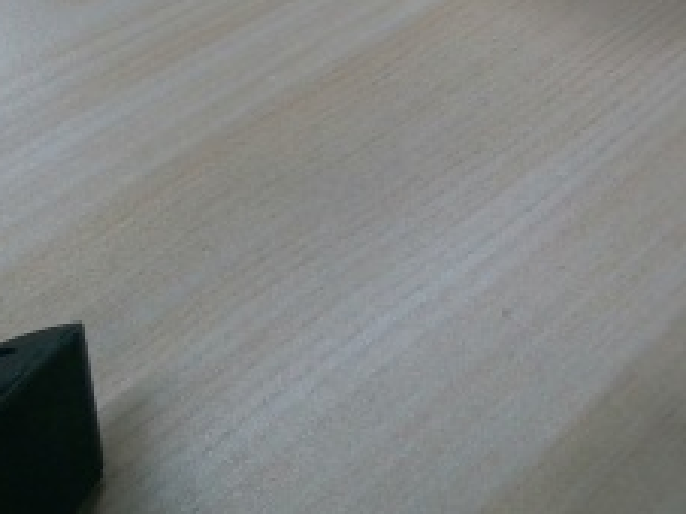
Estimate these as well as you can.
If I'm looking through this camera, how far away is the surface at (37, 427)?
[A] 5.1 inches
[B] 2.8 inches
B
If I'm looking through this camera, how far away is the surface at (482, 445)?
[A] 7.7 inches
[B] 4.0 inches
[C] 29.2 inches
[D] 15.0 inches
B
If I'm looking through this camera, how far away is the surface at (557, 77)?
[A] 8.2 inches
[B] 5.6 inches
B
If I'm looking through this camera, how far away is the surface at (608, 337)?
[A] 4.4 inches
[B] 2.5 inches
A
If I'm looking through this camera, how far away is the surface at (442, 406)?
[A] 6.7 inches
[B] 4.1 inches
B
If I'm looking through this camera, how far away is the surface at (297, 346)?
[A] 4.4 inches
[B] 1.3 inches
[C] 2.4 inches
[D] 0.7 inches
A
